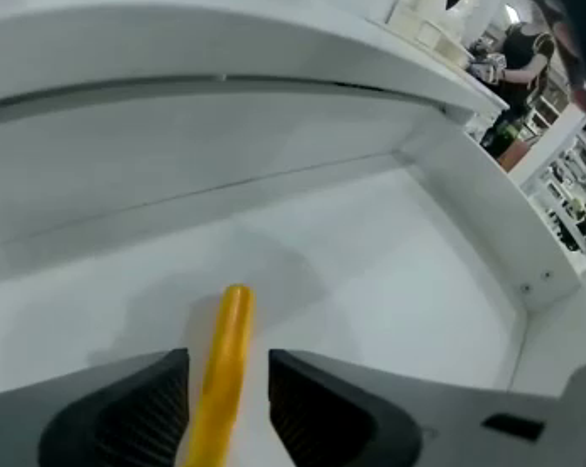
Q1. Looking at this photo, is point x=460, y=284 or point x=363, y=329 farther from where the picture was taken?
A. point x=460, y=284
B. point x=363, y=329
A1. A.

Q2. Point x=436, y=245 or point x=314, y=91: which one is farther away from the camera?
A. point x=314, y=91
B. point x=436, y=245
A2. B.

Q3. I'm trying to figure out if the open drawer located at x=401, y=248 or point x=146, y=250 is closer to the camera. Which?
A. point x=146, y=250
B. the open drawer located at x=401, y=248
A3. A.

Q4. how far point x=313, y=162 from the open drawer located at x=401, y=248
A. 6.1 centimetres
B. 3.3 centimetres
C. 11.1 centimetres
D. 1.8 centimetres
A4. C.

Q5. What's the z-distance of point x=168, y=100 from the camera?
A. 10.1 centimetres
B. 5.4 centimetres
C. 18.9 centimetres
A5. A.

Q6. What depth would a depth sensor at the camera report for point x=313, y=162?
A. 49.9 centimetres
B. 221.2 centimetres
C. 23.7 centimetres
D. 105.0 centimetres
A6. C.

